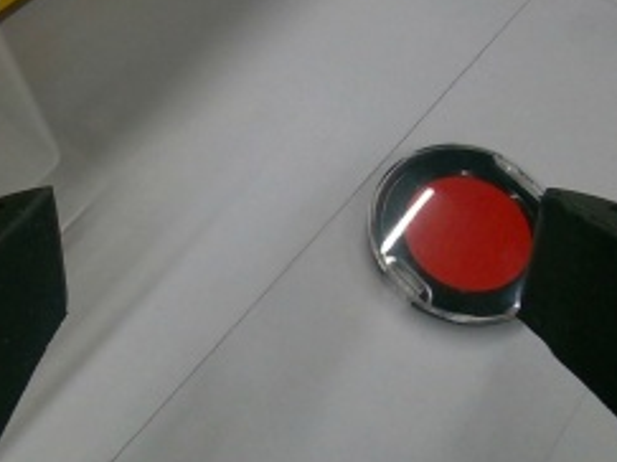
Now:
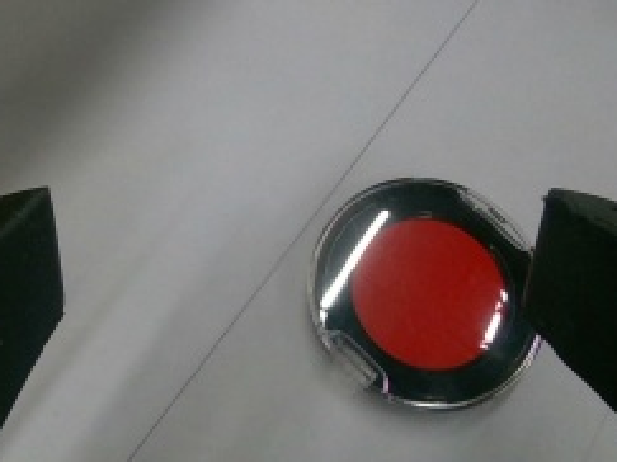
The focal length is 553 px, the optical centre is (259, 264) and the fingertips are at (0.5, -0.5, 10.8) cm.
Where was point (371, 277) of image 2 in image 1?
[420, 219]
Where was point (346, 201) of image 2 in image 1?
[399, 160]
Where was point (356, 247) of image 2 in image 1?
[408, 196]
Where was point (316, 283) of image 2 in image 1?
[374, 221]
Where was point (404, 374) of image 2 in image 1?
[446, 292]
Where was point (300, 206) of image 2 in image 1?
[362, 165]
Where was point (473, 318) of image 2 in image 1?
[504, 253]
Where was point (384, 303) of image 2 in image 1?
[431, 238]
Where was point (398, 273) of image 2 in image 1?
[442, 216]
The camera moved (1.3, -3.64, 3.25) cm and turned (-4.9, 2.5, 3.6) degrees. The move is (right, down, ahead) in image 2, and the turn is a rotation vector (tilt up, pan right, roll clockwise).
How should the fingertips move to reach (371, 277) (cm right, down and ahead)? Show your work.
Same point in image 1: (420, 219)
Lens distortion: small
Corrected for the turn = (420, 219) rotated by (4.9, -2.5, -3.6) degrees = (391, 162)
Parallax in y = 162 - 277 = -115 px
Pixels from centre = 162 - 264 = -102 px
Depth = (focal length * move down - pixels from centre * move ahead) / parallax = (553 * (-3.64) - (-102) * 3.25) / (-115) = (-2012.92 - (-331.5)) / (-115) = -1681.42 / (-115) = 14.6 cm
Right of the camera = (x - centre x) * depth / focal length = (371 - 259) * 14.6 / 553 = 3.0 cm
Down from the camera = (y - centre y) * depth / focal length = (277 - 264) * 14.6 / 553 = 0.3 cm
From the fingertips = (right, down, depth) - fingertips = (3.0, 0.3, 14.6) - (0.5, -0.5, 10.8) = (2.5, 0.8, 3.8) cm
Would closing now pinch that exact spot? no
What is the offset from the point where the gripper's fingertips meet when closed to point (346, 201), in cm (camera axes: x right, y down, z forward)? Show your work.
Same point in image 1: (399, 160)
Lens distortion: small
Corrected for the turn = (399, 160) rotated by (4.9, -2.5, -3.6) degrees = (368, 103)
Parallax in y = 103 - 201 = -98 px
Pixels from centre = 103 - 264 = -161 px
Depth = (focal length * move down - pixels from centre * move ahead) / parallax = (553 * (-3.64) - (-161) * 3.25) / (-98) = (-2012.92 - (-523.25)) / (-98) = -1489.67 / (-98) = 15.2 cm
Right of the camera = (x - centre x) * depth / focal length = (346 - 259) * 15.2 / 553 = 2.4 cm
Down from the camera = (y - centre y) * depth / focal length = (201 - 264) * 15.2 / 553 = -1.7 cm
From the fingertips = (right, down, depth) - fingertips = (2.4, -1.7, 15.2) - (0.5, -0.5, 10.8) = (1.9, -1.2, 4.4) cm
Would closing now pinch that exact spot? no
